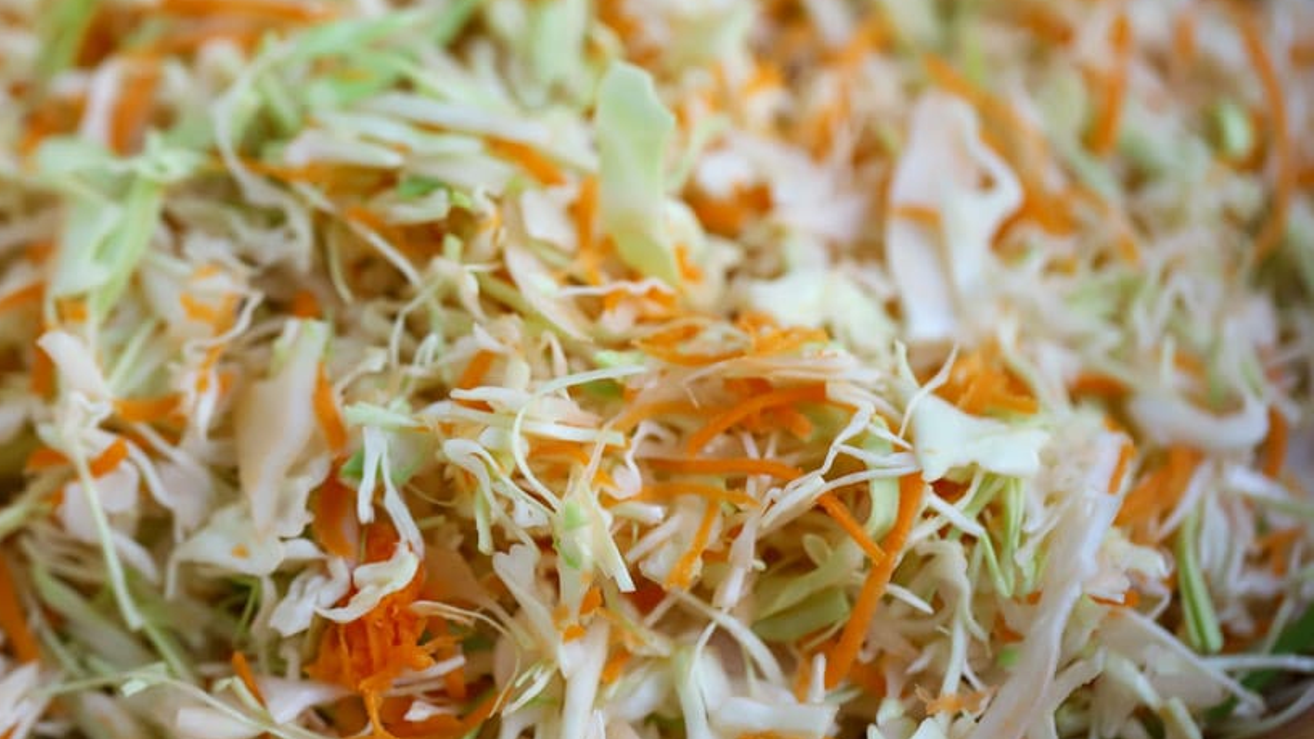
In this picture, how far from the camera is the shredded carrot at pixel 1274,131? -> 390 mm
